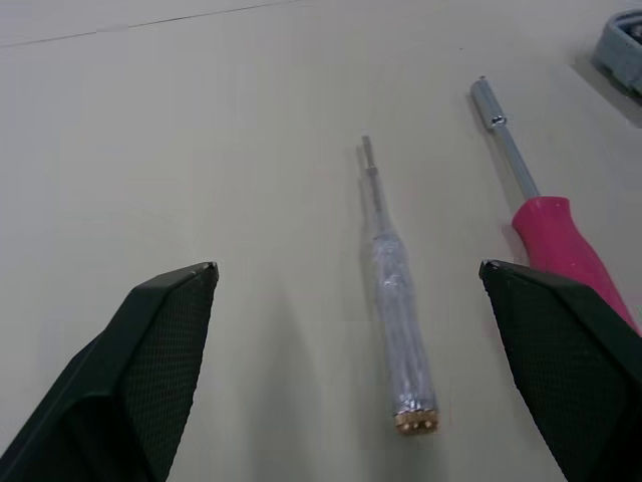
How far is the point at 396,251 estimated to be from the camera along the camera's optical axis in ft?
0.499

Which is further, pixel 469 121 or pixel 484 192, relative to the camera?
pixel 469 121

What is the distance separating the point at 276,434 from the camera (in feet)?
0.408

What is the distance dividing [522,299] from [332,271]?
0.083m

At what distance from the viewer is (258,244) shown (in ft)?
0.539

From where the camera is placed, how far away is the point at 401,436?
0.123 meters

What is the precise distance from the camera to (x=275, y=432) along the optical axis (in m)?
0.125

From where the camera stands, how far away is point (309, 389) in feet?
0.433

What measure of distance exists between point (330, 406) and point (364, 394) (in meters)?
0.012

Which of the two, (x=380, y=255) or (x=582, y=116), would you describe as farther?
(x=582, y=116)

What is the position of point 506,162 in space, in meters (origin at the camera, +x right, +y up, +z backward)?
(0.088, 0.038, -0.186)

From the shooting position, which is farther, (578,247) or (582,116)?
(582,116)

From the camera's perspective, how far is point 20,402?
0.131 m

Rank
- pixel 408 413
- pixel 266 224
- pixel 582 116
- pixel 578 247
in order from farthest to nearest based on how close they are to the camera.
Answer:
pixel 582 116 → pixel 266 224 → pixel 578 247 → pixel 408 413

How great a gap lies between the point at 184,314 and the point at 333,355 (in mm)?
71

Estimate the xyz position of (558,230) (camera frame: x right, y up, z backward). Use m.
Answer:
(0.089, 0.005, -0.147)

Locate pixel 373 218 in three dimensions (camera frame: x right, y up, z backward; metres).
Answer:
(0.022, 0.010, -0.169)

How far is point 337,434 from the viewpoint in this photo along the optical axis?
0.408 feet

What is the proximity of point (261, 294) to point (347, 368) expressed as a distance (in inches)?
1.67

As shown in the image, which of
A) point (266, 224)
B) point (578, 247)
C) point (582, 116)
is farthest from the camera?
point (582, 116)

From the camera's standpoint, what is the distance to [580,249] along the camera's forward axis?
141 mm

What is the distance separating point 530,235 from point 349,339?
0.083 meters

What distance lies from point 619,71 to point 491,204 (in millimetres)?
123
